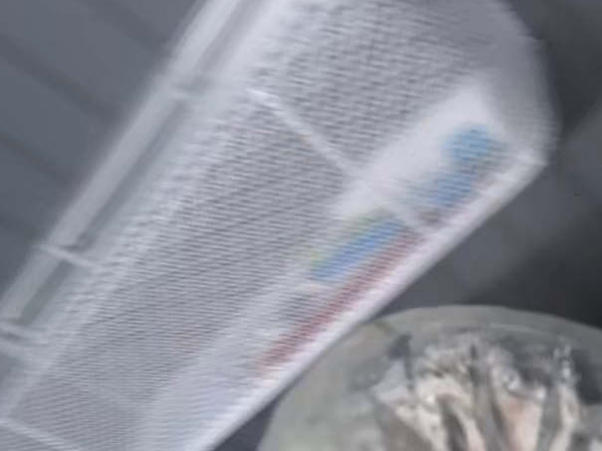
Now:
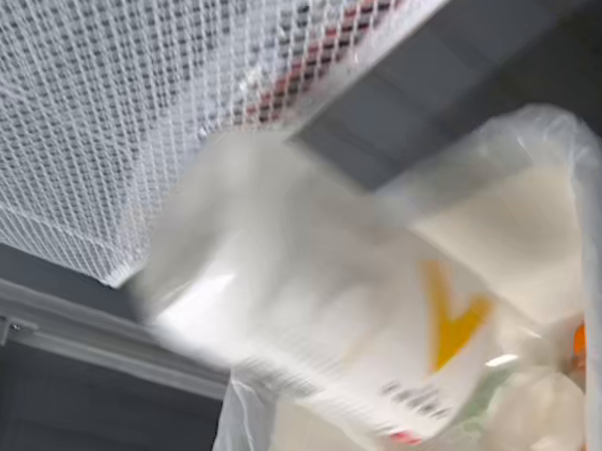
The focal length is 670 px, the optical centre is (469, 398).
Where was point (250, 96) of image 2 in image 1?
[264, 352]
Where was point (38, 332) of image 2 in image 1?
out of view
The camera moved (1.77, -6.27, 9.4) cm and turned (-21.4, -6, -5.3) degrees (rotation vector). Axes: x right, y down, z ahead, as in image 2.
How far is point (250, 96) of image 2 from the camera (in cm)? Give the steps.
In image 1: (264, 352)
Lens distortion: small, but non-square pixels can throw off triangulation
Depth ≈ 26.8 cm
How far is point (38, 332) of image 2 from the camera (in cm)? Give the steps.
In image 1: out of view, so can't triangulate
Depth ≈ 73.0 cm
